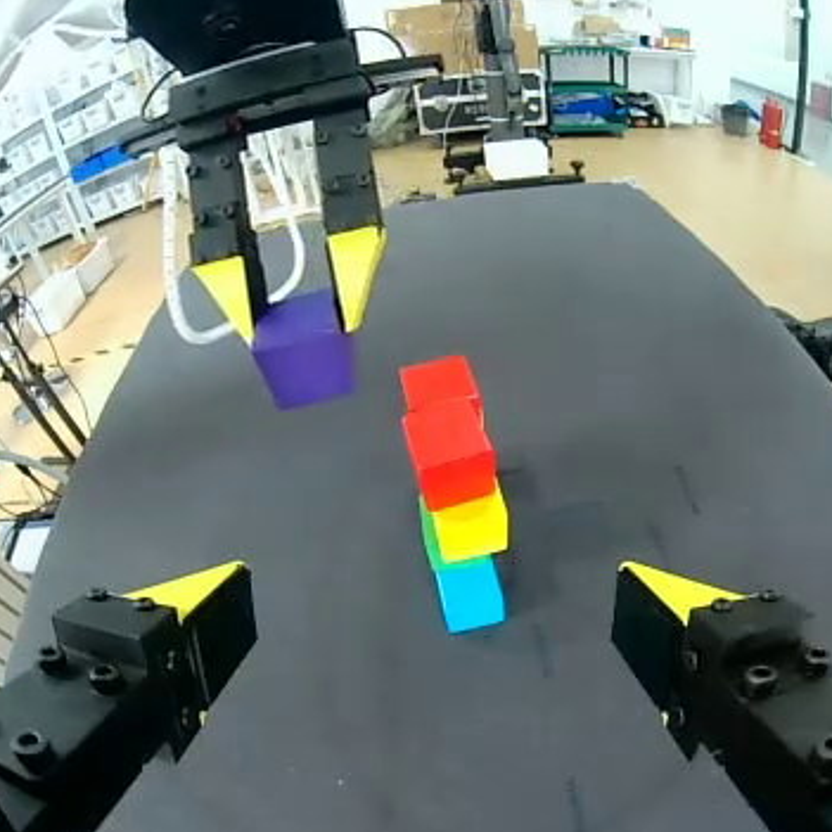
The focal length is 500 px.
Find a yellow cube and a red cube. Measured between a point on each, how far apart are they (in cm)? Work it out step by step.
Yellow cube: pixel (470, 529), depth ≈ 20.3 cm
Red cube: pixel (449, 446), depth ≈ 19.2 cm
Offset in the image plane ≈ 3.7 cm
Depth offset = 20.3 - 19.2 = 1.1 cm
Straight-line distance = sqrt(offset in the image plane^2 + depth offset^2) = sqrt(3.7^2 + 1.1^2) = 3.9 cm
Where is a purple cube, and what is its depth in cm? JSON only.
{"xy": [302, 347], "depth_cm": 16.7}
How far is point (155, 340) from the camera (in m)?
0.508
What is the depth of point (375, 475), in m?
0.336
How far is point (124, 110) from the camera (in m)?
3.103
